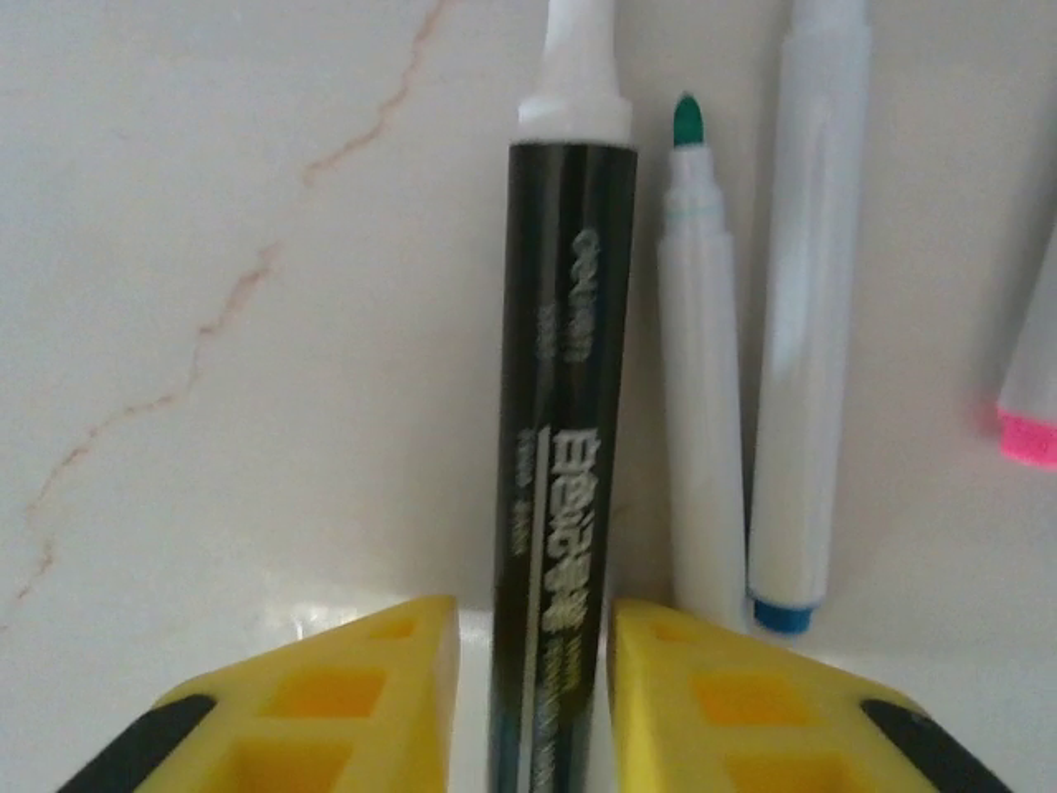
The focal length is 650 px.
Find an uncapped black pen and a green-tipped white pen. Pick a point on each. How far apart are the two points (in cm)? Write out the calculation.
Uncapped black pen: pixel (570, 380), depth ≈ 7.2 cm
Green-tipped white pen: pixel (702, 347), depth ≈ 7.9 cm
Difference in the image plane ≈ 1.7 cm
Depth difference = 7.9 − 7.2 = 0.7 cm
Distance = √(difference in the image plane² + depth difference²) = √(1.7² + 0.7²) = 1.8 cm
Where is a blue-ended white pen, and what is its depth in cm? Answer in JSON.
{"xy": [810, 298], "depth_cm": 7.5}
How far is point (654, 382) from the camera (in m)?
0.086
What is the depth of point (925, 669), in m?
0.092
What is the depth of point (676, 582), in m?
0.090
